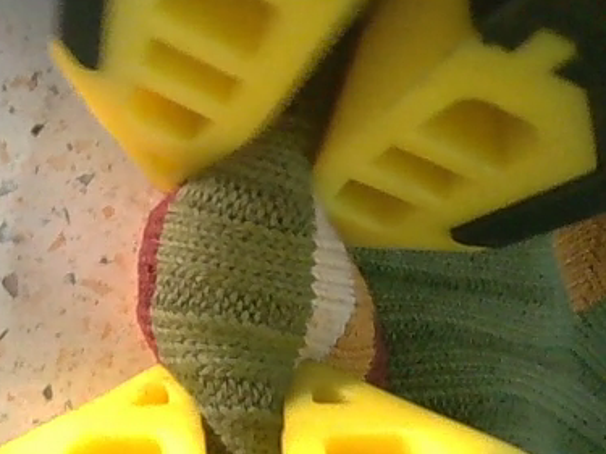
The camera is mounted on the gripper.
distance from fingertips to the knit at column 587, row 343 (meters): 0.08
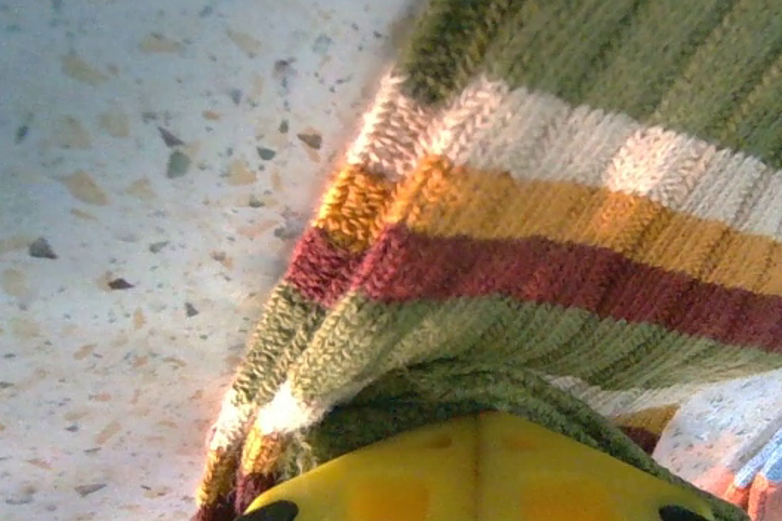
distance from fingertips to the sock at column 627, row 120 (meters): 0.06
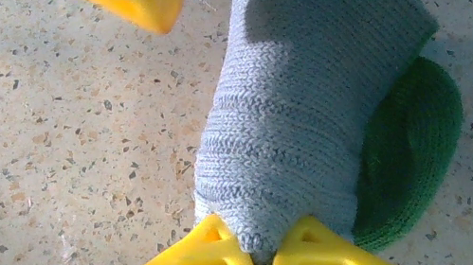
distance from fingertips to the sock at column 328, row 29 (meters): 0.06
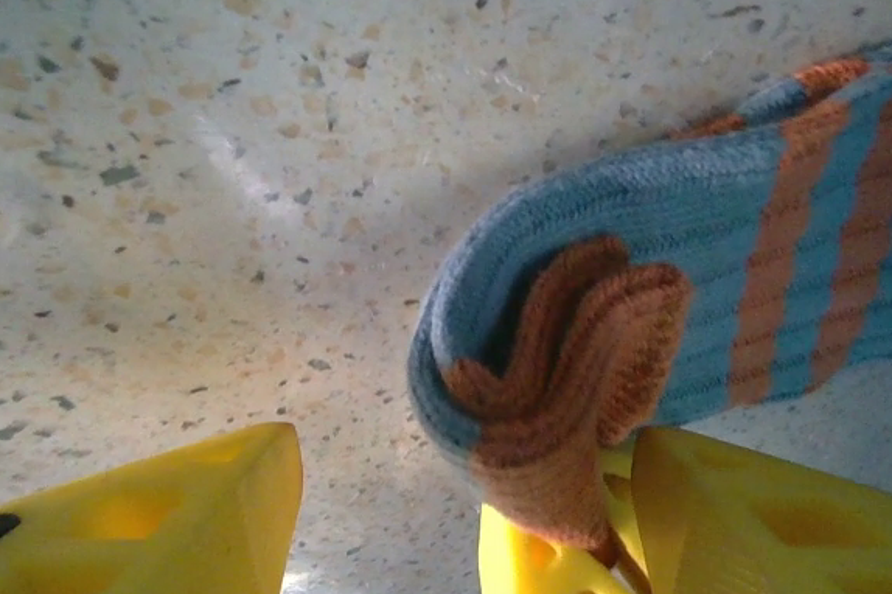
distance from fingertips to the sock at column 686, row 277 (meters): 0.04
